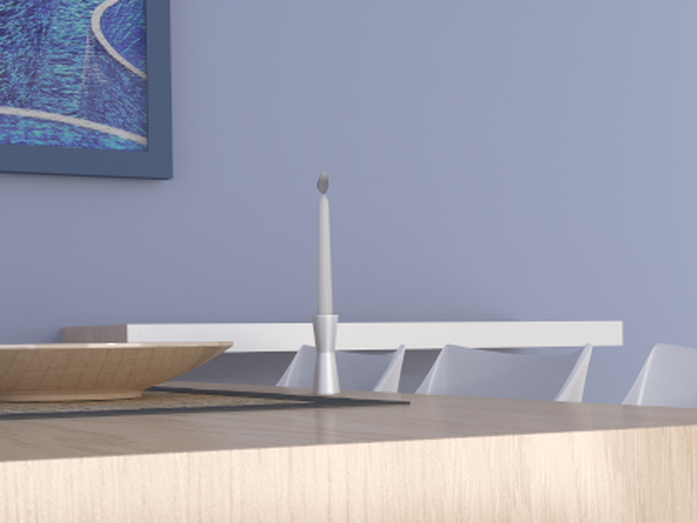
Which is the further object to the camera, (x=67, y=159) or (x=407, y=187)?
(x=407, y=187)

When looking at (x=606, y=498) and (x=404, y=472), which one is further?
(x=606, y=498)

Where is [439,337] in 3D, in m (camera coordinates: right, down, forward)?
(0.21, 0.18, 3.45)

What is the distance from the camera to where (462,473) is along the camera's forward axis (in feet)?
4.16

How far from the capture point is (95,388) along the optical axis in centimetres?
209

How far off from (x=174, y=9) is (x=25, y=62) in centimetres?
43

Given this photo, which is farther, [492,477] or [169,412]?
[169,412]

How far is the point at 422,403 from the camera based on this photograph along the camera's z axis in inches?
75.5

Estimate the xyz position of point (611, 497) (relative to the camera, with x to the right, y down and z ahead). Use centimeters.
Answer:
(24, 22, 134)

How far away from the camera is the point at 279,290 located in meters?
3.77

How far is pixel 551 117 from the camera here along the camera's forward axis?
419 centimetres

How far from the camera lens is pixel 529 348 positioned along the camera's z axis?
412 cm

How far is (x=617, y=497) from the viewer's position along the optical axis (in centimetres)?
134

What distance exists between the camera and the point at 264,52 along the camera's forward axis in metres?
3.79

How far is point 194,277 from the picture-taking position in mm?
3669

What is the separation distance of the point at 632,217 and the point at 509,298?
0.50 meters

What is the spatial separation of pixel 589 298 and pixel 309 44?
110cm

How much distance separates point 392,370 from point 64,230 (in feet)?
3.59

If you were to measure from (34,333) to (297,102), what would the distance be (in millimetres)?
903

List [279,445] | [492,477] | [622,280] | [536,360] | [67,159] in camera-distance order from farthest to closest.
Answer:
[622,280] > [67,159] > [536,360] > [492,477] > [279,445]

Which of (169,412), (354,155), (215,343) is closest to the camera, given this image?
(169,412)

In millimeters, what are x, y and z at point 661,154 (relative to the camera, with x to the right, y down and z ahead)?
(924, -317, 4369)

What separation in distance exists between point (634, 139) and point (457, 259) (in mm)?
709
